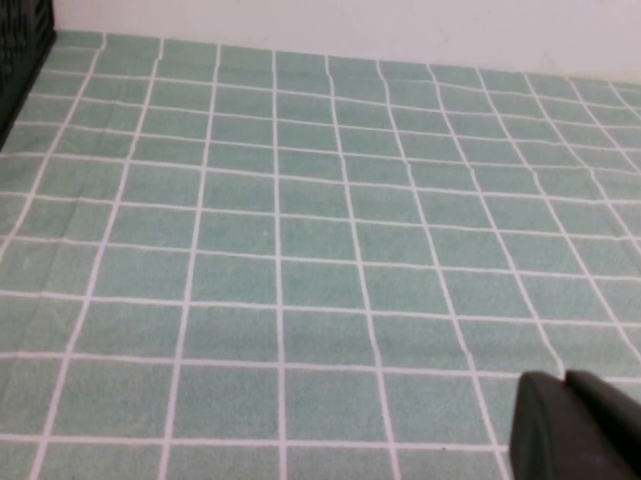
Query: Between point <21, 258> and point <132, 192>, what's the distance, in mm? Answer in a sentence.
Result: The vector from point <21, 258> to point <132, 192> has a length of 69 millimetres.
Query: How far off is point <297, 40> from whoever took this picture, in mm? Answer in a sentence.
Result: The range from the camera to point <297, 40> is 476 millimetres.
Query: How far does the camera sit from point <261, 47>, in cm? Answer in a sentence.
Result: Relative to the camera, point <261, 47> sits at a depth of 47.7 centimetres.
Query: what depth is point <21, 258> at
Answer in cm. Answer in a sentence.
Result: The estimated depth of point <21, 258> from the camera is 28.7 centimetres.
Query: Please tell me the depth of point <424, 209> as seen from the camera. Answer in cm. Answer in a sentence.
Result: In this image, the depth of point <424, 209> is roughly 36.1 centimetres.
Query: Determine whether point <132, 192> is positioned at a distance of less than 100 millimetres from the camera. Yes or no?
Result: no
